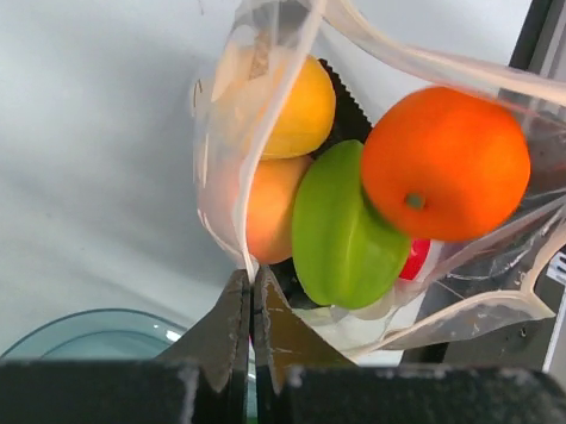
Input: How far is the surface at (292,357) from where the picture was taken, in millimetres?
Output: 80
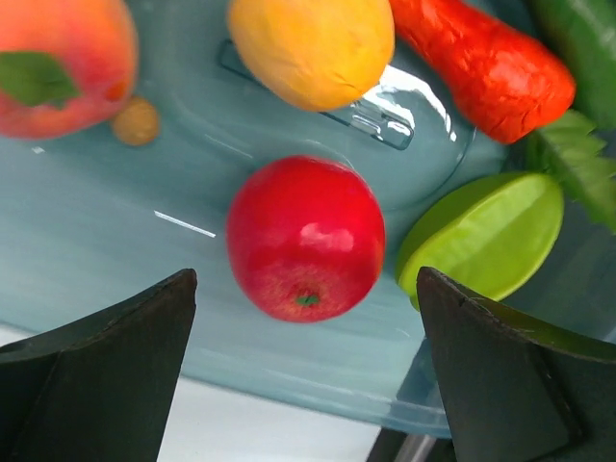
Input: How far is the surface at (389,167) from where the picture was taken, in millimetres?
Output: 211
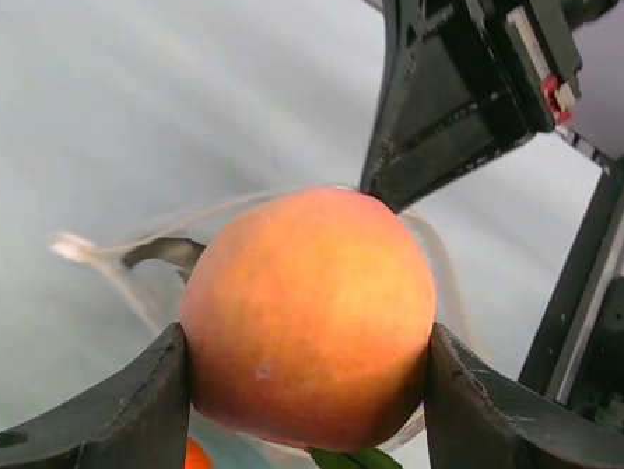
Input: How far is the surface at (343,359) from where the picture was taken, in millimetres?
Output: 115
